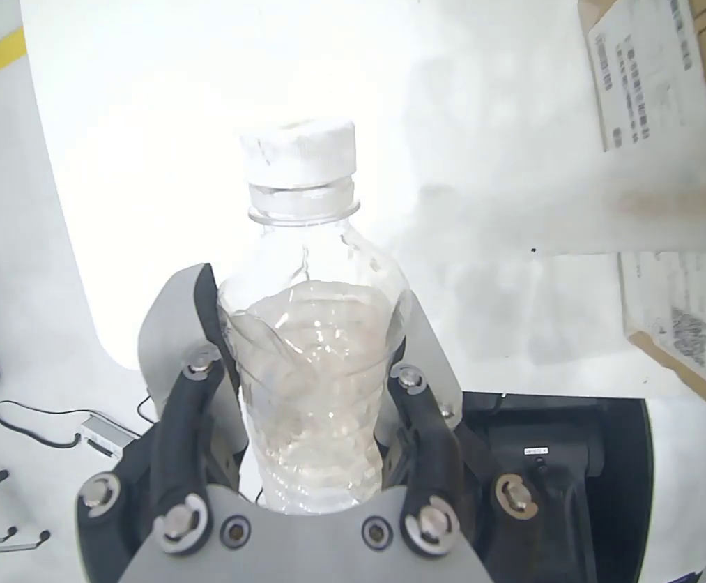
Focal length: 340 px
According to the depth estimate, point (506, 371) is 11.5 inches from the camera.
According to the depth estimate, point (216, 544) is 2.1 inches from the camera.
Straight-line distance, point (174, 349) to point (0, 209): 70.8 inches.
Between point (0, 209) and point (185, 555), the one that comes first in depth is point (185, 555).
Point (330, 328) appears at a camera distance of 3.7 inches.
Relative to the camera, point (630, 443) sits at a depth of 22.9 inches.
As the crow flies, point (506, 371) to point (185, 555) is 11.3 inches.
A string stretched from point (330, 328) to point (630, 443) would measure 28.5 inches.
